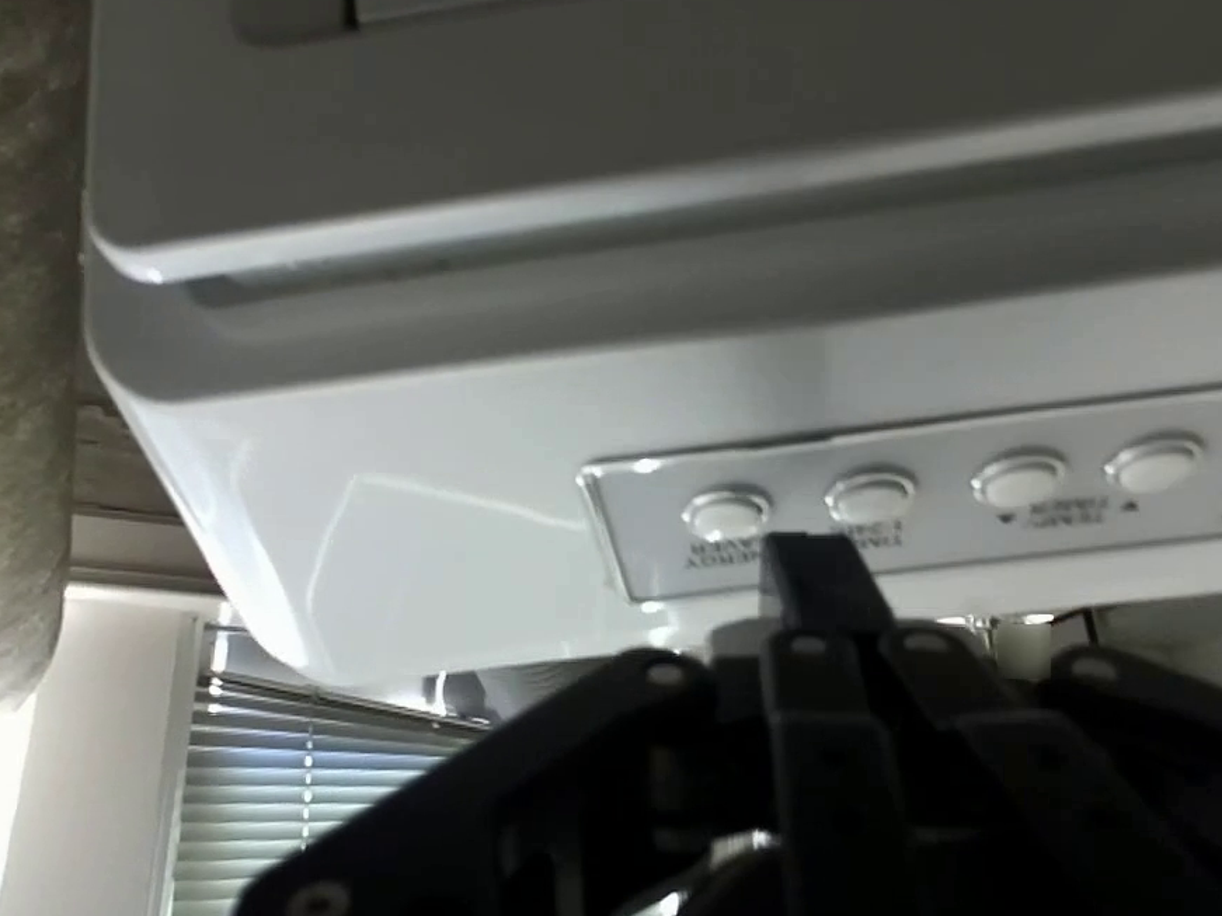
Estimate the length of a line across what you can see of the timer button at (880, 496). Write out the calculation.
Real size ~ 1.5 cm
Edges: (827, 506), (915, 491)
Apparent size = sqrt((915 - 827)**2 + (506 - 491)**2) = 89 px
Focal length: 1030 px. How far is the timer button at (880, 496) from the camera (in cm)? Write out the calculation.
Depth = focal length * real size / apparent size = 1030 * 1.5 / 89 = 17.4 cm
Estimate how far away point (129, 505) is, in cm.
113.6
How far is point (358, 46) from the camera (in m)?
0.150
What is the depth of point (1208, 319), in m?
0.151
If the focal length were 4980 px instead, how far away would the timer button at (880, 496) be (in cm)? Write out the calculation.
Depth = focal length * real size / apparent size = 4980 * 1.5 / 89 = 83.9 cm
